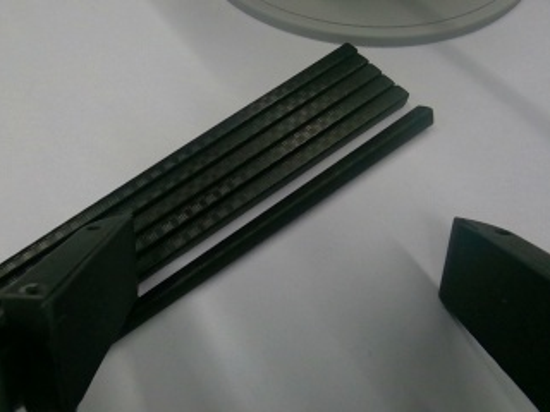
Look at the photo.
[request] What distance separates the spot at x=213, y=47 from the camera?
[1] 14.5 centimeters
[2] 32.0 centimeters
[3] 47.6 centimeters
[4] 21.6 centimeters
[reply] 1
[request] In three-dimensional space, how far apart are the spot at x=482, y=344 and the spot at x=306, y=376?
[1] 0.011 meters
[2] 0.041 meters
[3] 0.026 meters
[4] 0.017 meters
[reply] 2
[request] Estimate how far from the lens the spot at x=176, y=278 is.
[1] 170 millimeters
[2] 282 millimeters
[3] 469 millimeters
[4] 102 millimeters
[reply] 4
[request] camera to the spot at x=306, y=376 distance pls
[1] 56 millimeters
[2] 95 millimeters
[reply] 2
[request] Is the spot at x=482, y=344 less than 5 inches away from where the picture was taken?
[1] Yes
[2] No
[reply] 1
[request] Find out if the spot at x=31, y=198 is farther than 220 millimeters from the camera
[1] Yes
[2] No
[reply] 2
